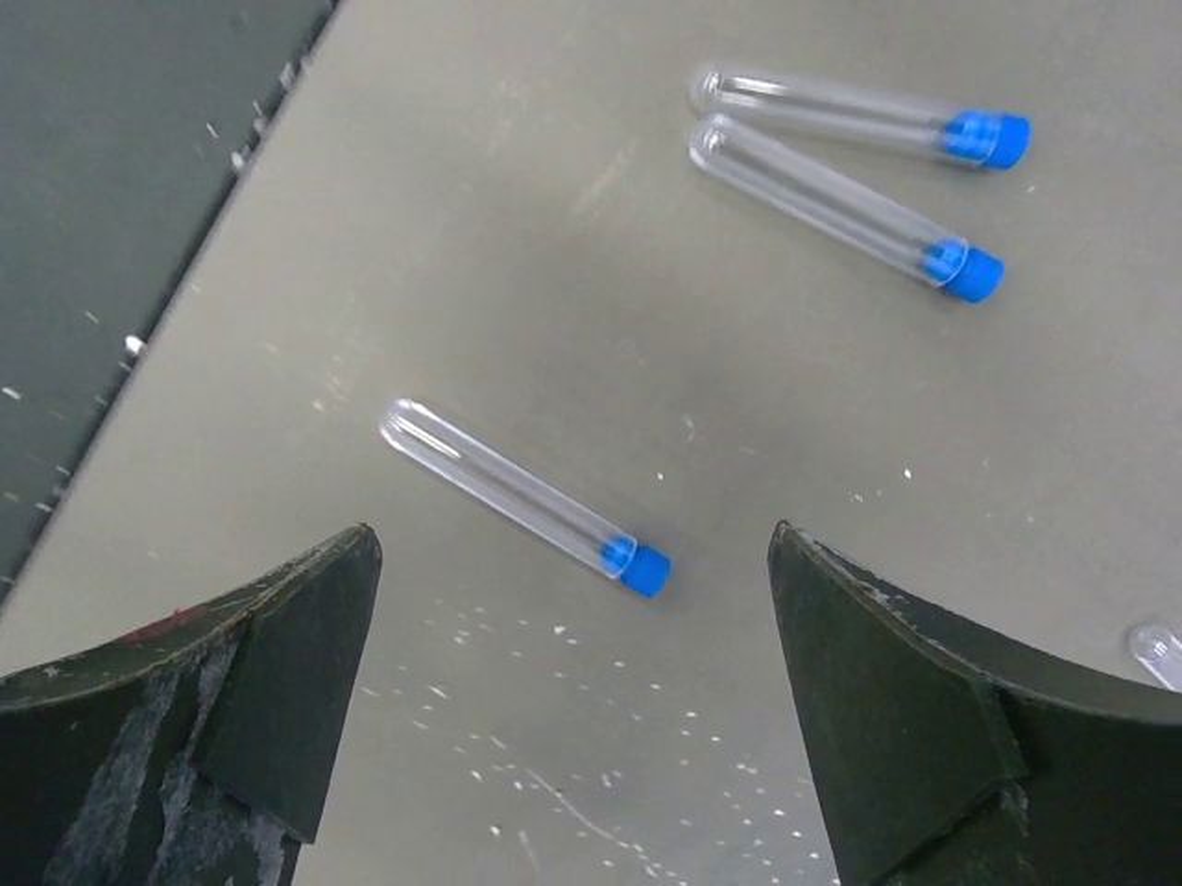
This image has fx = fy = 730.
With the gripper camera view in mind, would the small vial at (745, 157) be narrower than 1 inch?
yes

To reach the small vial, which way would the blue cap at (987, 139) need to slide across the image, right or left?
left

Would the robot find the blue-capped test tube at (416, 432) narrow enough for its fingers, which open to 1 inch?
yes

